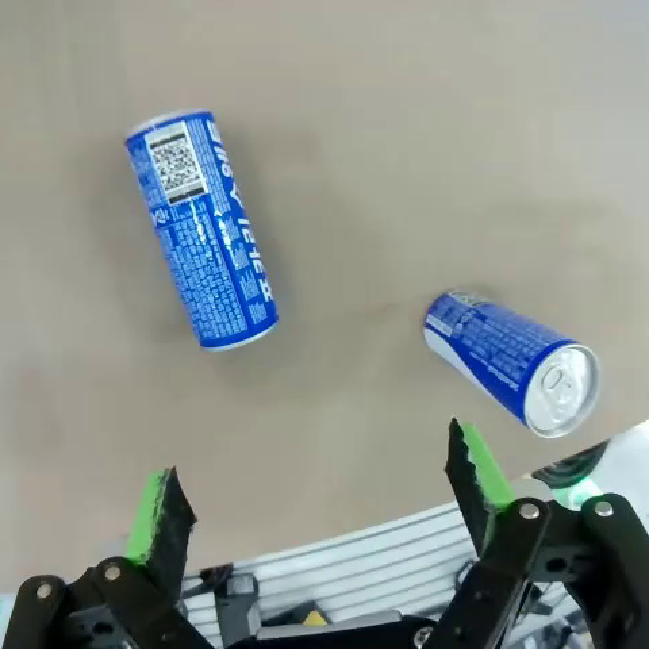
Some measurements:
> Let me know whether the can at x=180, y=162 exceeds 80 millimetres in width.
no
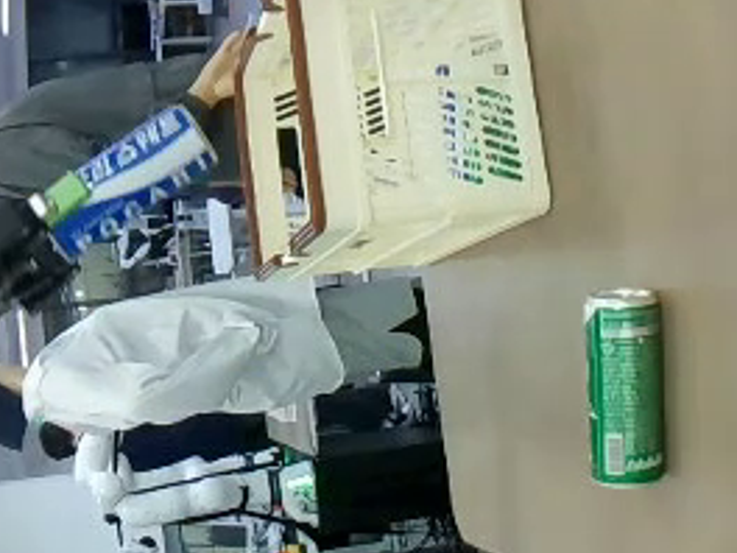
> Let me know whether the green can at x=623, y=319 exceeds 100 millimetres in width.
no
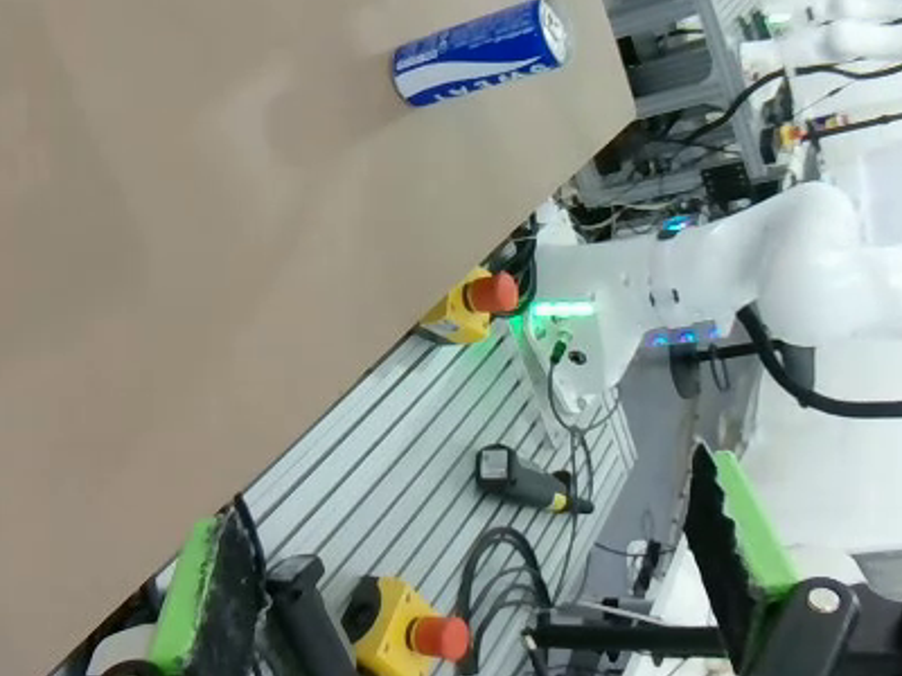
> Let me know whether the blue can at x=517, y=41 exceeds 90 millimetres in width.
no
